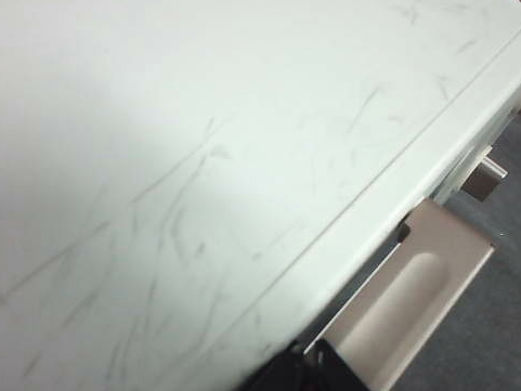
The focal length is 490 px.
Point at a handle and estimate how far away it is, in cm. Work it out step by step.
Location: (415, 296)
Edge pixels: (374, 275), (438, 322)
Apparent size = √((438 − 374)² + (322 − 275)²) = 79 px
Physical size ≈ 2.2 cm
Distance from the camera = focal length × physical size ÷ apparent size = 490 × 2.2 ÷ 79 = 13.6 cm
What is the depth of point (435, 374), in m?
0.327
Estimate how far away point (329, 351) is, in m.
0.112
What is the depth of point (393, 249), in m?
0.145
